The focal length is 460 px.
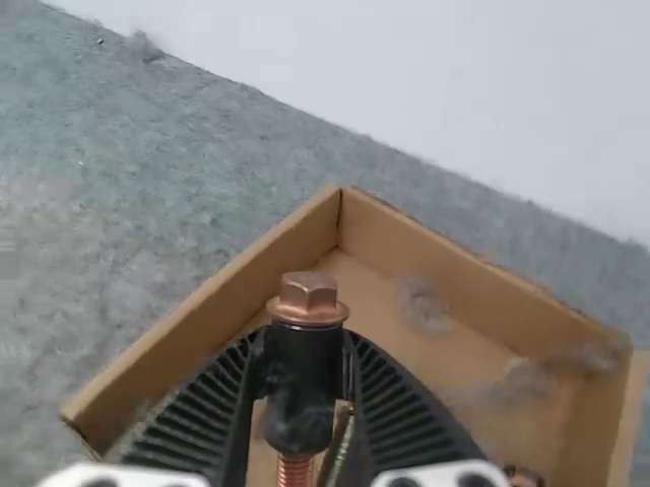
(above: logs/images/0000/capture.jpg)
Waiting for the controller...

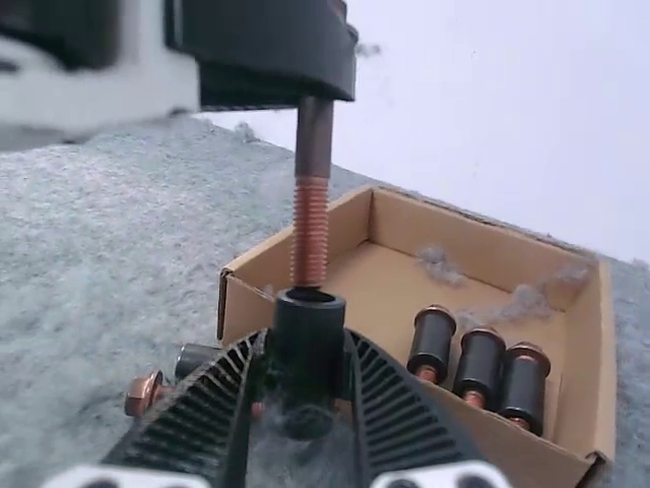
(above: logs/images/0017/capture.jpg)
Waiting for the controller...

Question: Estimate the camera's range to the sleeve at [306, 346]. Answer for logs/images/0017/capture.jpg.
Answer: roughly 11.4 centimetres

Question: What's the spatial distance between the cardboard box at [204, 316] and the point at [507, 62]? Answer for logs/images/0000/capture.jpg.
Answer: roughly 22.6 centimetres

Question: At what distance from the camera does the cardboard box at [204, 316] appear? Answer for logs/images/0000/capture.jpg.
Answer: roughly 21.0 centimetres

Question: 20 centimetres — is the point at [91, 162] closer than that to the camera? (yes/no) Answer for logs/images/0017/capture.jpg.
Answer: no

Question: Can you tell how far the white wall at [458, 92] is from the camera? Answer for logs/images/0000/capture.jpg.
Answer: roughly 30.4 centimetres

